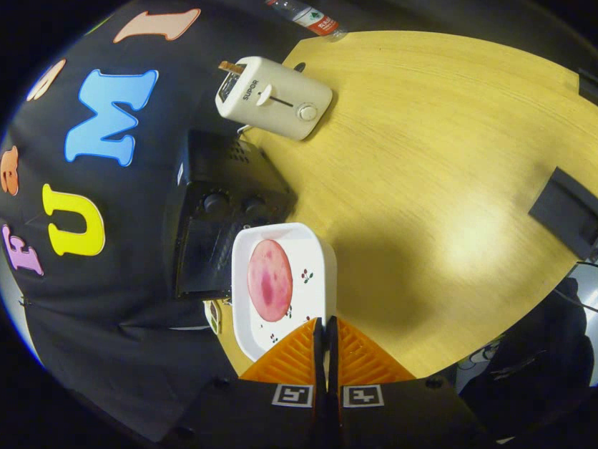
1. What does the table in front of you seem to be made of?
It looks like wood, or a wood-effect laminate, with a pale yellow grain.
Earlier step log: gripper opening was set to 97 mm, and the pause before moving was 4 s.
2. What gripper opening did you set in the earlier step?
The gripper opening was set to 97 mm.
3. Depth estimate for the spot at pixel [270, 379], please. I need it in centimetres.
7.8
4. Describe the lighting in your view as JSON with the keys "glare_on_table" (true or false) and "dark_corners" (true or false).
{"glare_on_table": true, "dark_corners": true}
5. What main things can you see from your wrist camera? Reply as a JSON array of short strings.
["toaster", "black oven-like appliance", "white tray", "pink oval item", "wooden table", "colourful letters", "bottle", "orange gripper fingers"]
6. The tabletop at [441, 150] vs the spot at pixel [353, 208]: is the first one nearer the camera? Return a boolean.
True
